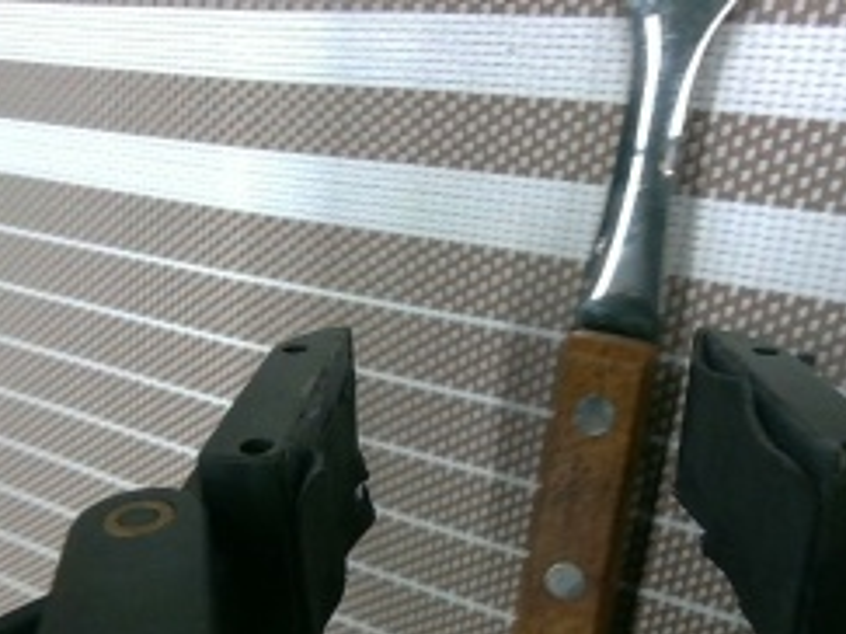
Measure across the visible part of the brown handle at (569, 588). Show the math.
Actual span ≈ 1.4 cm
Opposite edges: (524, 580), (614, 596)
Apparent span = √((614 − 524)² + (596 − 580)²) = 91 px
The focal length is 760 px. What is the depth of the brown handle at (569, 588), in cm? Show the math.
Depth = focal length × actual span / apparent span = 760 × 1.4 / 91 = 11.7 cm
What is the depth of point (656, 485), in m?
0.119
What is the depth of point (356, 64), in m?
0.125
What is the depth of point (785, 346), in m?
0.106
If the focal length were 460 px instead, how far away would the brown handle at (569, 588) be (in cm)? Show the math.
Depth = focal length × actual span / apparent span = 460 × 1.4 / 91 = 7.1 cm
